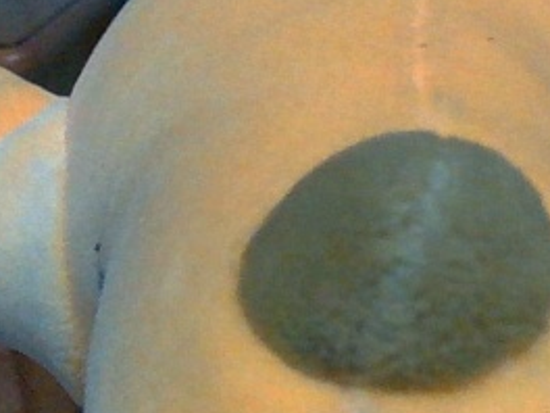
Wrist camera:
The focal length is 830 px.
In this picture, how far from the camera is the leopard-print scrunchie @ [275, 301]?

No leopard-print scrunchie in this image

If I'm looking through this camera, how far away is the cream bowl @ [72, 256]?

Not in frame

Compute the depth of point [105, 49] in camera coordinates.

111 millimeters

